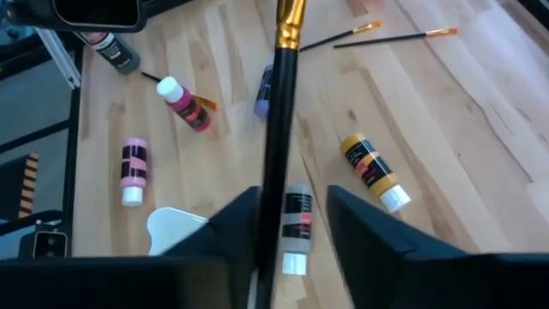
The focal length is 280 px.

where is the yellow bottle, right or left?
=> Right
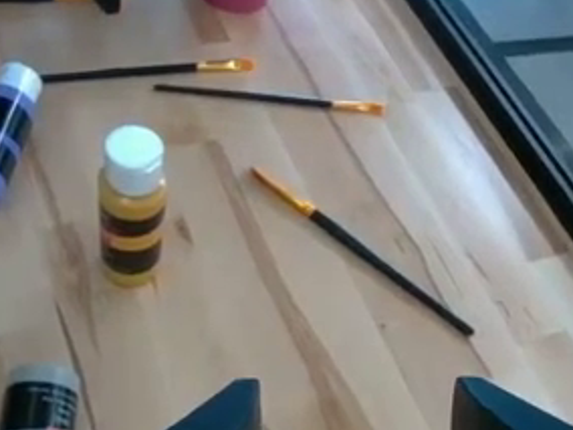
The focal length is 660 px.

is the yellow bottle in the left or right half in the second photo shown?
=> Left
